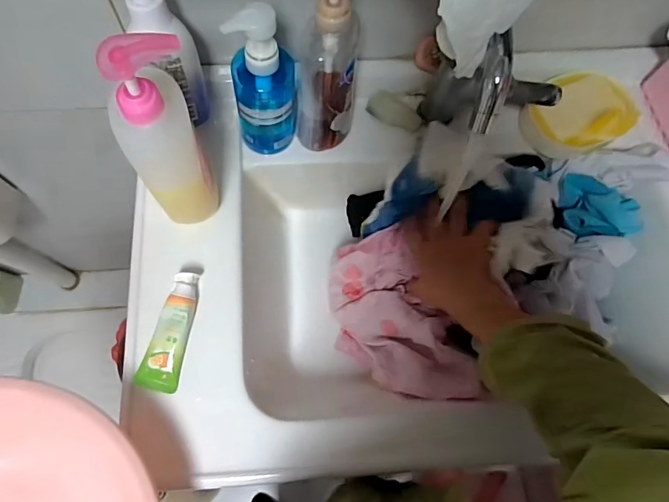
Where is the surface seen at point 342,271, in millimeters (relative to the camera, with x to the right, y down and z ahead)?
(10, 29, 618)

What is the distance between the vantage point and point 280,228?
646 mm

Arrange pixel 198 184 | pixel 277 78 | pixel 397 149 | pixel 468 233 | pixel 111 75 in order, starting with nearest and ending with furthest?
pixel 111 75, pixel 198 184, pixel 277 78, pixel 468 233, pixel 397 149

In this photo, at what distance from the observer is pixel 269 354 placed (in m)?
0.545

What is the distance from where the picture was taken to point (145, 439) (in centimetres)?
43.8

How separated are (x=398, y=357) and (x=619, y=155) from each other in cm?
37.9

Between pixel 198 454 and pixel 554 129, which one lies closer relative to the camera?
pixel 198 454

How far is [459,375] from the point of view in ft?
1.680

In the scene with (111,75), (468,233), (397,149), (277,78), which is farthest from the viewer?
(397,149)

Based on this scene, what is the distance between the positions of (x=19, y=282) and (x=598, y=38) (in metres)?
1.546

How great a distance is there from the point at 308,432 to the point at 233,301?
0.166 m

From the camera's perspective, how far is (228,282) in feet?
1.665

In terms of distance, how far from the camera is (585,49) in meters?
0.696

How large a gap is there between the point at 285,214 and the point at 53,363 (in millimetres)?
1091

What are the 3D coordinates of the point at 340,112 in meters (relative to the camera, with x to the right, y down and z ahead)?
(0.006, -0.161, 0.517)

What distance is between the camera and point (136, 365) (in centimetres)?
46.4

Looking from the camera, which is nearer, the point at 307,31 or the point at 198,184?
the point at 198,184

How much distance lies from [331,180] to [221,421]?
13.99 inches

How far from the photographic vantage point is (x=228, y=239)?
1.718 feet

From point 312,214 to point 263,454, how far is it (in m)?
0.345

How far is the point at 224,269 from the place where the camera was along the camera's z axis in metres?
0.511

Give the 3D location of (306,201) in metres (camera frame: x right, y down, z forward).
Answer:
(-0.044, -0.074, 0.662)

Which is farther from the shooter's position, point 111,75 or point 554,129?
point 554,129
